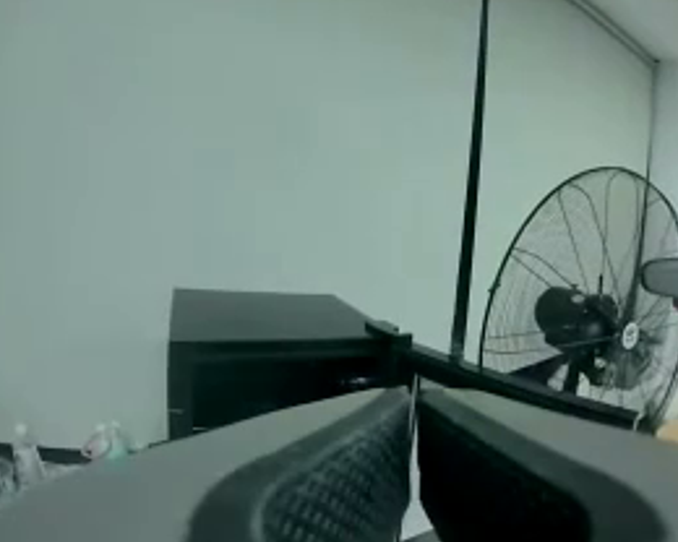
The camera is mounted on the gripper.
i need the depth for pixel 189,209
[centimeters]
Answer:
It's about 106.6cm away.
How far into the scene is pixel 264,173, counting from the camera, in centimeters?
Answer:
Depth: 112.6cm.
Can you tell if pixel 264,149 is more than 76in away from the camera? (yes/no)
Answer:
No
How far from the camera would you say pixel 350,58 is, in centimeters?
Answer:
Estimated at 115.1cm.
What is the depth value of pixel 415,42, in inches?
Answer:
I'd say 48.3in.
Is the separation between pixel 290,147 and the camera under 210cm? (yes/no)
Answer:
Yes
